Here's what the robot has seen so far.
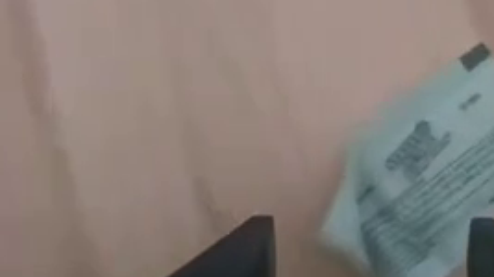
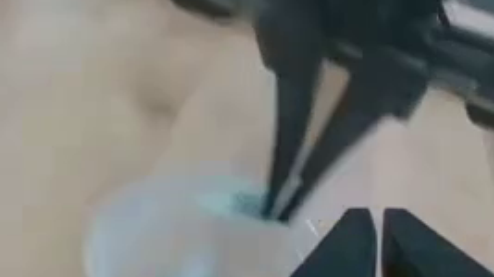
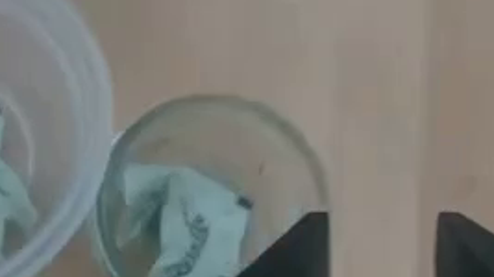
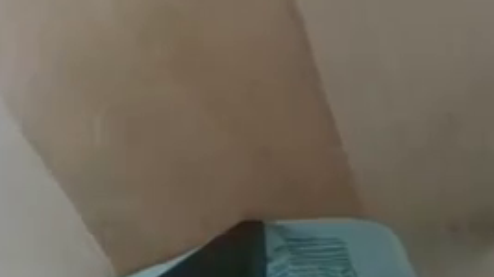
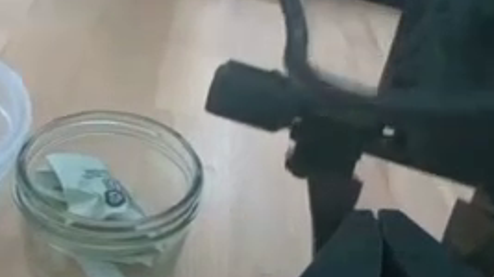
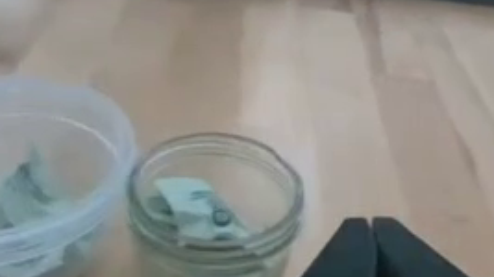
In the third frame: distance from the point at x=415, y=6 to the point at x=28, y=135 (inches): 7
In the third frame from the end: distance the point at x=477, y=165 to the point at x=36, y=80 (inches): 2
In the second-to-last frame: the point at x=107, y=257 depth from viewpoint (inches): 9
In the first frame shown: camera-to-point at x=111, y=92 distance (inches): 5
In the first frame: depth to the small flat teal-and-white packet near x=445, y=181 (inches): 5
